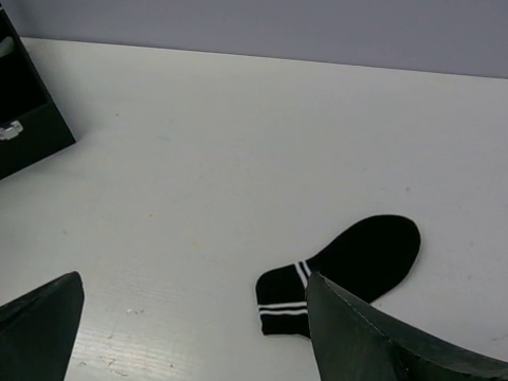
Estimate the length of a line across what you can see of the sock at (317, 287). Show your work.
True span ≈ 19.3 cm
Endpoints: (261, 319), (418, 233)
Span in pixels = √((418 − 261)² + (319 − 233)²) = 179 px
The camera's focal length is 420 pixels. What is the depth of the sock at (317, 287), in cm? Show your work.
Depth = focal length × true span / span in pixels = 420 × 19.3 / 179 = 45.3 cm
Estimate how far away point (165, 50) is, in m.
0.653
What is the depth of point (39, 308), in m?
0.112
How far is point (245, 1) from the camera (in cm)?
55.5
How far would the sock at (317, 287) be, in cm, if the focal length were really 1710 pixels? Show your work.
Depth = focal length × true span / span in pixels = 1710 × 19.3 / 179 = 184.4 cm
